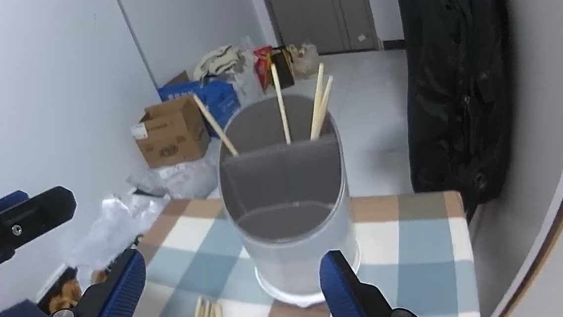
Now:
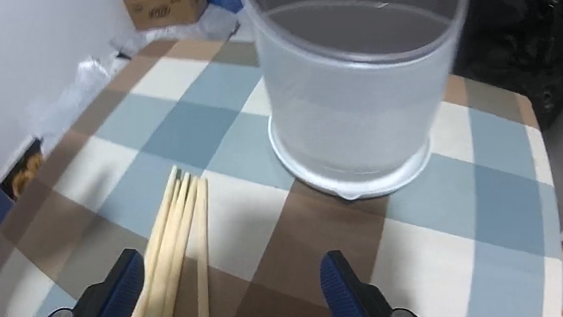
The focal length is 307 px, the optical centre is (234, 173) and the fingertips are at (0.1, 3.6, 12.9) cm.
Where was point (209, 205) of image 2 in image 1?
out of view
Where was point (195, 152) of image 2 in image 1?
[212, 287]
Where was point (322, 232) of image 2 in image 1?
out of view
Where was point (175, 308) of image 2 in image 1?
out of view
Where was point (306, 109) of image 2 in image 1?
[272, 267]
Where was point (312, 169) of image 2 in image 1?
[281, 292]
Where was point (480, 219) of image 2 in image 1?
[403, 303]
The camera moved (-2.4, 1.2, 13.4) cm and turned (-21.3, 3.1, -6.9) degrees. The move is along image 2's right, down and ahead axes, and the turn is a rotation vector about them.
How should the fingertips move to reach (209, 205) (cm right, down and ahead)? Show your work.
In image 1: out of view, so can't triangulate
Estimated depth ~ 20.1 cm
Right of the camera = (x - centre x) * depth / focal length = (209 - 234) * 20.1 / 307 = -1.6 cm
Down from the camera = (y - centre y) * depth / focal length = (205 - 173) * 20.1 / 307 = 2.1 cm
Offset = (right, down, depth) - fingertips = (-1.6, 2.1, 20.1) - (0.1, 3.6, 12.9) = (-1.7, -1.5, 7.2) cm
Would the fingertips close on that exact spot? no
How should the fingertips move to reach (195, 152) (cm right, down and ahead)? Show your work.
In image 1: (212, 287)
Lens distortion: too large to triangulate
Estimated depth ~ 23.2 cm
Right of the camera = (x - centre x) * depth / focal length = (195 - 234) * 23.2 / 307 = -2.9 cm
Down from the camera = (y - centre y) * depth / focal length = (152 - 173) * 23.2 / 307 = -1.6 cm
Offset = (right, down, depth) - fingertips = (-2.9, -1.6, 23.2) - (0.1, 3.6, 12.9) = (-3.0, -5.2, 10.3) cm
Would the fingertips close on that exact spot? no
